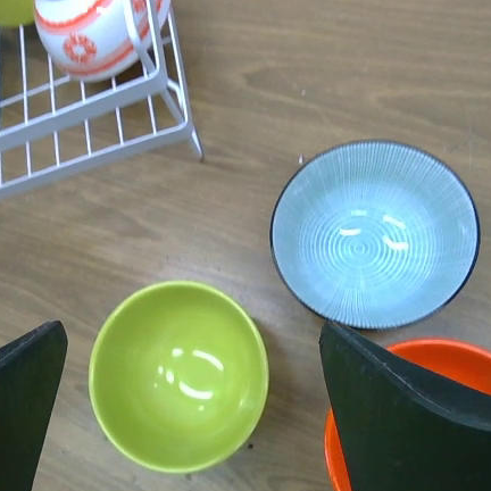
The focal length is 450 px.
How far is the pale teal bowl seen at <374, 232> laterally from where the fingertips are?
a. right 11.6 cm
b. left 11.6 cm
a.
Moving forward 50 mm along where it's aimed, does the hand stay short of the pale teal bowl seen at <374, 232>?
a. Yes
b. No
a.
